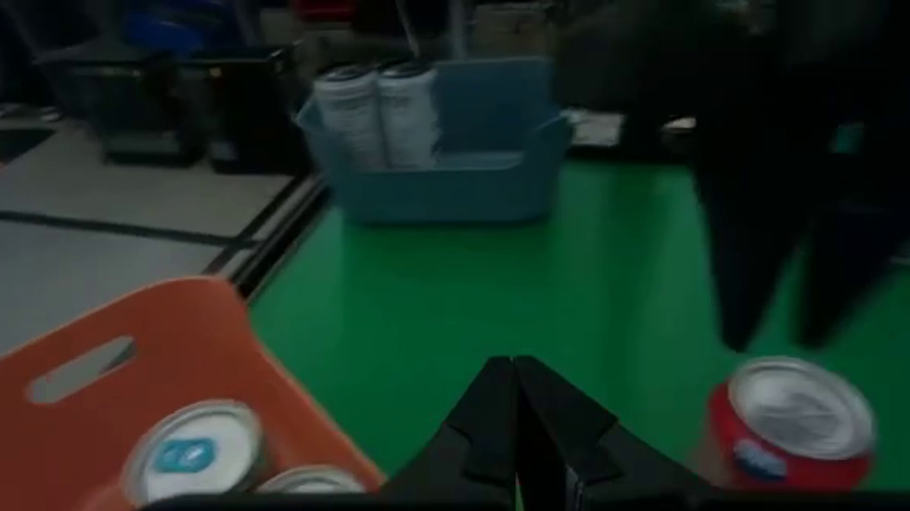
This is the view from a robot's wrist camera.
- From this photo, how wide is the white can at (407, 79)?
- Something like 5.2 cm.
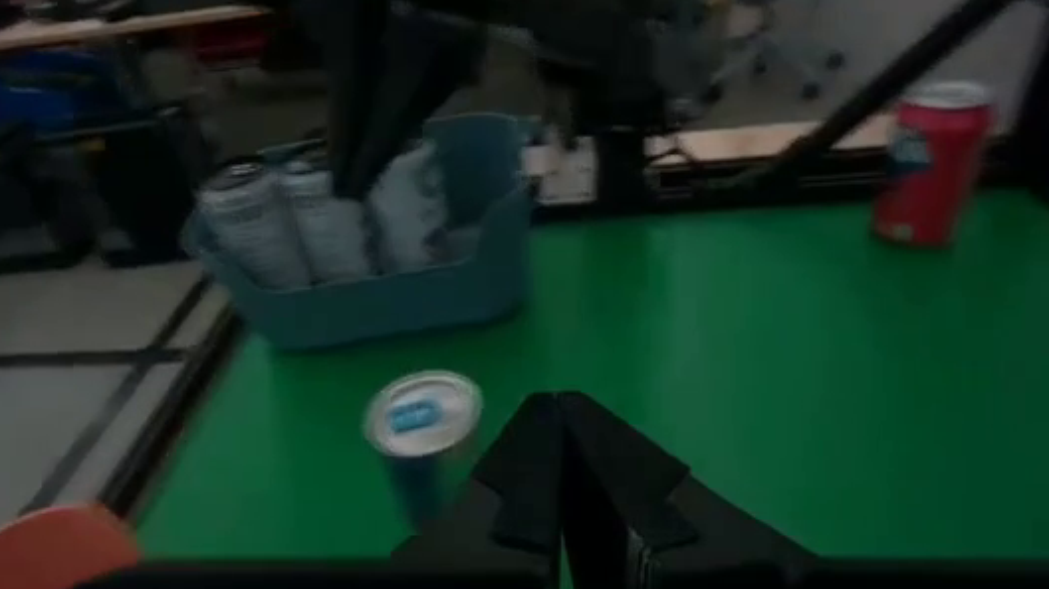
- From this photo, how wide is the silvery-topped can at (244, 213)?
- Something like 5.7 cm.
